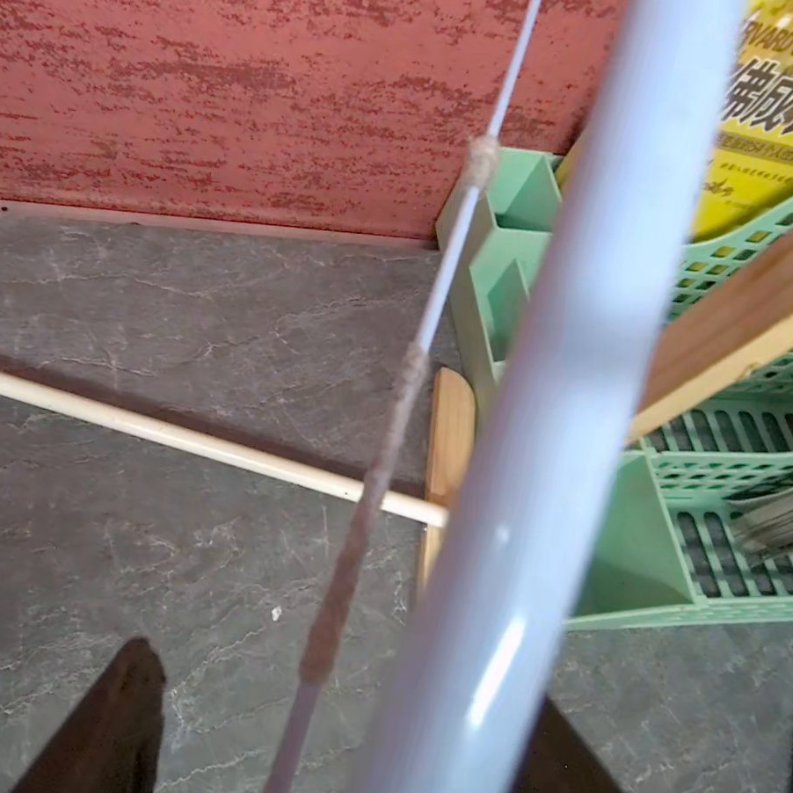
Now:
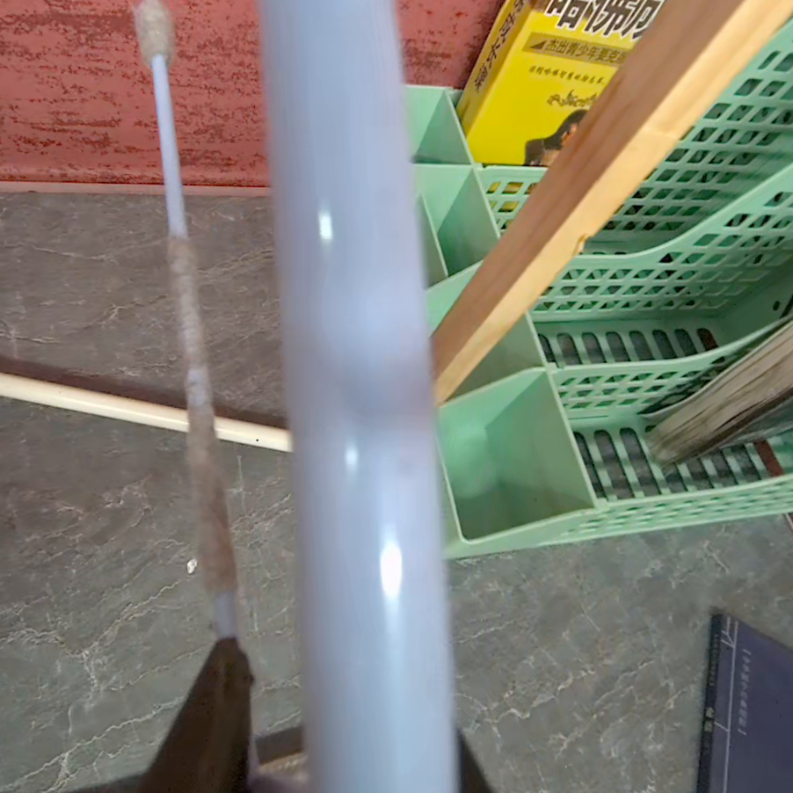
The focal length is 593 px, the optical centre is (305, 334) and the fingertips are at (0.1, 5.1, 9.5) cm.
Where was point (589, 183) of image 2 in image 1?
[773, 318]
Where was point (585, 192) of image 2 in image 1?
[768, 326]
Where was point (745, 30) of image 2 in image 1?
out of view
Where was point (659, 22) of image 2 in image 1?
out of view
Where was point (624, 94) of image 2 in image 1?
out of view
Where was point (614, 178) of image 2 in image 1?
out of view
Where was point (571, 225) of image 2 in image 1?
[743, 354]
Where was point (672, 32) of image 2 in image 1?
out of view
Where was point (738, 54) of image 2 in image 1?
out of view
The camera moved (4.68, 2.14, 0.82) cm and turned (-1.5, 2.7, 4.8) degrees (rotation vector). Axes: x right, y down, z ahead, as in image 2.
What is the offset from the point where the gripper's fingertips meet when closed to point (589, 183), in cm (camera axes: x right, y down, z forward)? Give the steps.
Match in image 1: (773, 318)
Lens distortion: small
Without the rotation = (773, 318) rotated by (1.5, -2.7, -4.8) degrees = (727, 267)
Parallax in x = 727 − 589 = 138 px
Pixels from centre = 727 − 305 = 422 px
Depth = (focal length × move right − pixels from centre × move ahead) ÷ parallax = (593 × 4.68 − 422 × 0.82) ÷ 138 = (2775.24 − 346.04) ÷ 138 = 2429.2 ÷ 138 = 17.6 cm
Right of the camera ≈ 8.4 cm
Down from the camera ≈ -4.2 cm
Offset = (right, down, depth) − fingertips = (8.4, -4.2, 17.6) − (0.1, 5.1, 9.5) = (8.3, -9.3, 8.1) cm
Between the fingers? no
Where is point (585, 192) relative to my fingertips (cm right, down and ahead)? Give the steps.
Match in image 1: (768, 326)
Lens distortion: small
Without the rotation = (768, 326) rotated by (1.5, -2.7, -4.8) degrees = (722, 275)
Parallax in x = 722 − 585 = 137 px
Pixels from centre = 722 − 305 = 417 px
Depth = (focal length × move right − pixels from centre × move ahead) ÷ parallax = (593 × 4.68 − 417 × 0.82) ÷ 137 = (2775.24 − 341.94) ÷ 137 = 2433.3 ÷ 137 = 17.8 cm
Right of the camera ≈ 8.4 cm
Down from the camera ≈ -4.0 cm
Offset = (right, down, depth) − fingertips = (8.4, -4.0, 17.8) − (0.1, 5.1, 9.5) = (8.3, -9.1, 8.3) cm
Between the fingers? no
